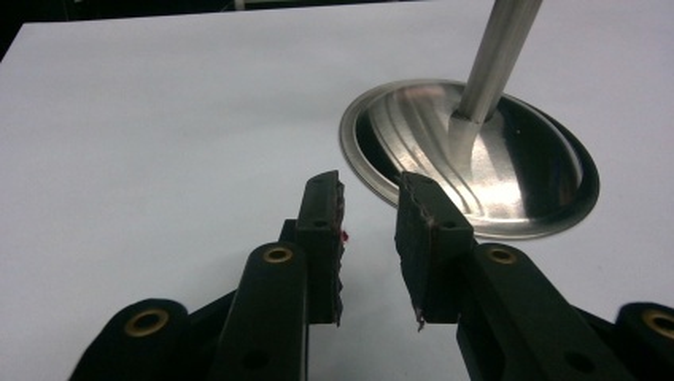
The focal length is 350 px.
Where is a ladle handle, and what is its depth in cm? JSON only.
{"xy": [509, 16], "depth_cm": 15.0}
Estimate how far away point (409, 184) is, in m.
0.100
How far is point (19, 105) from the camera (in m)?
0.207
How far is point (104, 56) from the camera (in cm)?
25.8
